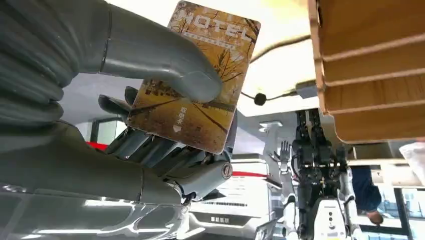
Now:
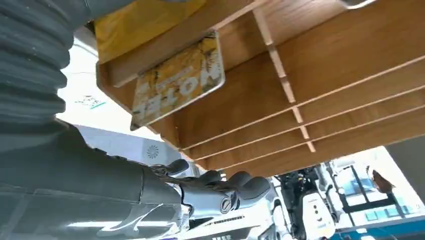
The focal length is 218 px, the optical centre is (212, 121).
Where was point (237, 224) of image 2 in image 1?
[237, 211]
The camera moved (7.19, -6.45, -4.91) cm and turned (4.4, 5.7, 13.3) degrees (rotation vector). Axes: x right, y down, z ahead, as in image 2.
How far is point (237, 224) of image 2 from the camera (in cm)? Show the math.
In image 1: (237, 211)
Lens distortion: small
Corrected for the turn = (237, 211) rotated by (-4.4, -5.7, -13.3) degrees = (238, 224)
Disparity in x = 238 - 237 = 1 px, too small to triangulate
Depth by eye: about 742.6 cm
